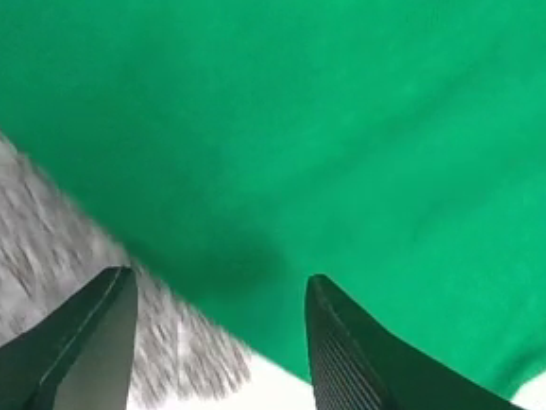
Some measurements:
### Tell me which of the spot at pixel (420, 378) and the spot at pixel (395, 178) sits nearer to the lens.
The spot at pixel (420, 378), I think.

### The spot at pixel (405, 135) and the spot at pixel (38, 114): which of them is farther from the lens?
The more distant is the spot at pixel (405, 135).

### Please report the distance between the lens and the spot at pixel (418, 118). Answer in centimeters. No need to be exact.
Roughly 16 centimeters.

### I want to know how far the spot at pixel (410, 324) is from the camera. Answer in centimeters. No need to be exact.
Roughly 19 centimeters.

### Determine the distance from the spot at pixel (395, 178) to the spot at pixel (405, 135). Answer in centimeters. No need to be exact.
I'd say 1 centimeter.

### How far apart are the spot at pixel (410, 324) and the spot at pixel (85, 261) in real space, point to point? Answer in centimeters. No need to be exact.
I'd say 9 centimeters.

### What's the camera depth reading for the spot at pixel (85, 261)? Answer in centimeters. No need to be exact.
15 centimeters from the camera.

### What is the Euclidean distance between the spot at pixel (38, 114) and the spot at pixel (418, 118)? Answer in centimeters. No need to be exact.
It comes to 8 centimeters.

